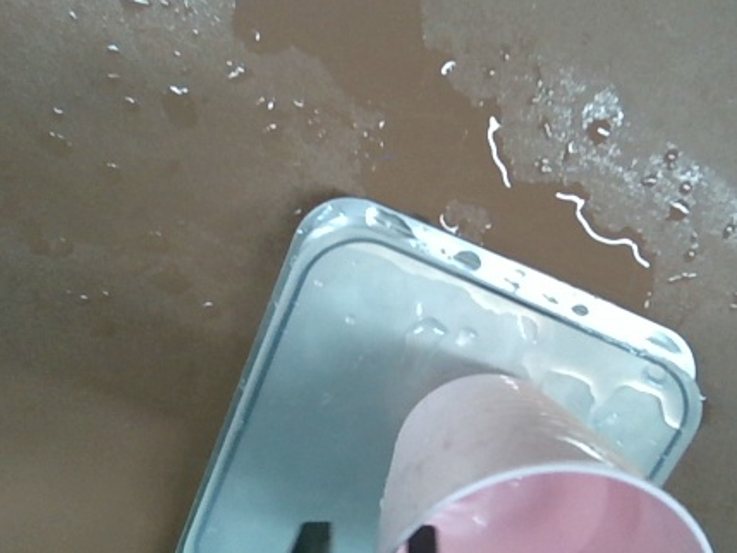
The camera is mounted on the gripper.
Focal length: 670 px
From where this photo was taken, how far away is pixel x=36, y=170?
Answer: around 236 millimetres
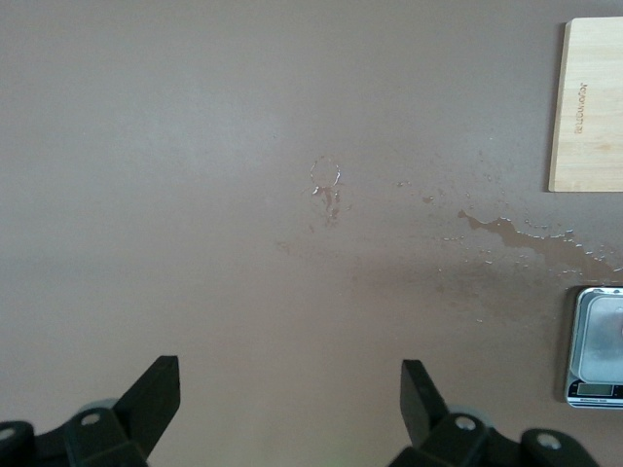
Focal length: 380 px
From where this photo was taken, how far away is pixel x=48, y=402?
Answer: around 670 millimetres
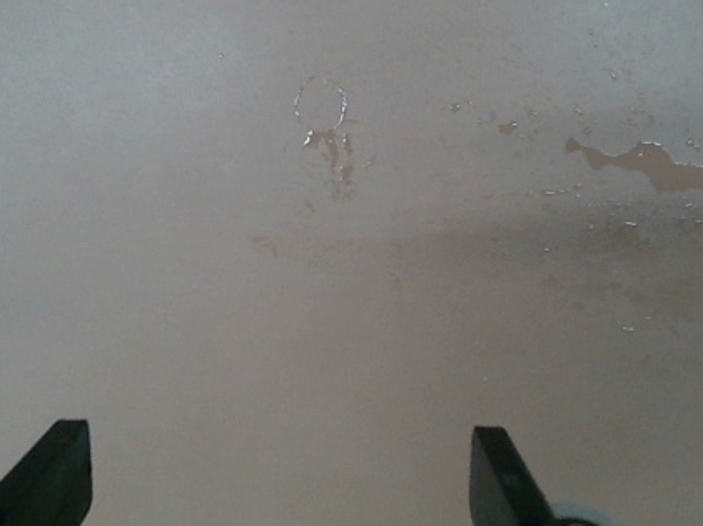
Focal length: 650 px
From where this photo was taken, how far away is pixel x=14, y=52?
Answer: around 537 millimetres
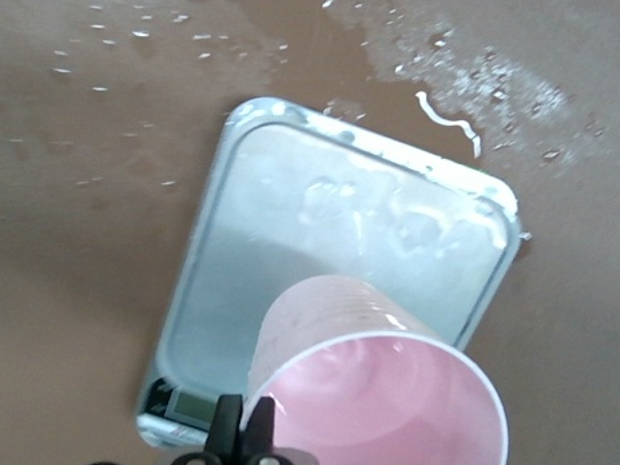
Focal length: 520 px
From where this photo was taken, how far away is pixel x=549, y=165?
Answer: around 272 millimetres
